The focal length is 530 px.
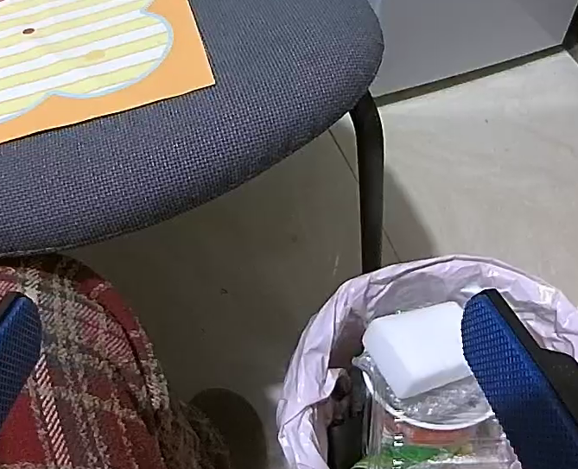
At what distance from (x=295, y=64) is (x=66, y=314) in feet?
0.692

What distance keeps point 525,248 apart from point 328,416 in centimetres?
48.3

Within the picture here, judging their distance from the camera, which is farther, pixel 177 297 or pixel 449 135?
pixel 449 135

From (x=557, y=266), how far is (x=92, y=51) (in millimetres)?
741

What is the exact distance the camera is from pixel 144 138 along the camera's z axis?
299mm

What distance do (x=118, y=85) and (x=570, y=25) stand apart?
107.9cm

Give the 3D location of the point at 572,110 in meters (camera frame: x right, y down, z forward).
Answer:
(0.570, -0.226, 0.936)

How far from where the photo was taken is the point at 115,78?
1.063 feet

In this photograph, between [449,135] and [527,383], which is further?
[449,135]

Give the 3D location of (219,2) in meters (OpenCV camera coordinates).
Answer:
(-0.050, -0.169, 0.362)

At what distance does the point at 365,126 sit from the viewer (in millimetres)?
362

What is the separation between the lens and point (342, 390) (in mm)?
491

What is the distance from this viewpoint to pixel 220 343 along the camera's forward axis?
2.369ft

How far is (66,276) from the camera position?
32.3 centimetres

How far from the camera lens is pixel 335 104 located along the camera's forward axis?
323mm

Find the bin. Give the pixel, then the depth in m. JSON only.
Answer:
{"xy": [423, 426], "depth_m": 0.425}

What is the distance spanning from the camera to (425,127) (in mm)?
910

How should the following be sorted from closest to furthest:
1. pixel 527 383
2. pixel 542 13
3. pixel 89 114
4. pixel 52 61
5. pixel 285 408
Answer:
1. pixel 527 383
2. pixel 89 114
3. pixel 52 61
4. pixel 285 408
5. pixel 542 13
